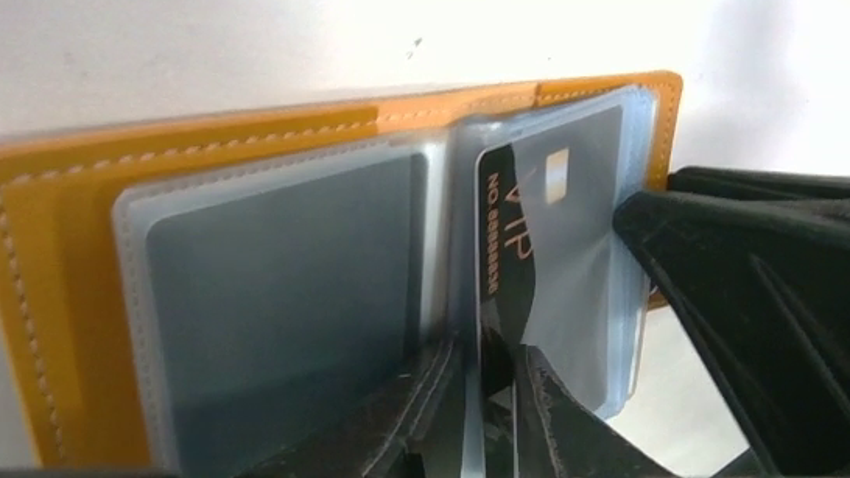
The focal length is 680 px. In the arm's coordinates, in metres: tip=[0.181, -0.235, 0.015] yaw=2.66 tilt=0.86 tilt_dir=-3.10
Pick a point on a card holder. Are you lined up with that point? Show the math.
Card holder: pixel (45, 186)
Where the gripper would land if it went straight down: (486, 355)
Offset right in the picture ≈ -0.069 m
Offset up in the picture ≈ 0.056 m
Picture right, in the arm's axes = (cos(yaw), sin(yaw)) = (cos(2.66), sin(2.66)) = (-0.886, 0.463)
Picture up, in the arm's axes = (-sin(yaw), cos(yaw)) = (-0.463, -0.886)
Move = offset right * picture right + offset up * picture up = -0.069 * (-0.886, 0.463) + 0.056 * (-0.463, -0.886) = (0.035, -0.082) m
Target = tip + move = (0.181, -0.235) + (0.035, -0.082) = (0.216, -0.317) m
Distance to move = sqrt(0.035^2 + (-0.082)^2) = 0.089 m
Lined up (within 0.02 m)? 0.089 >= 0.02, so no
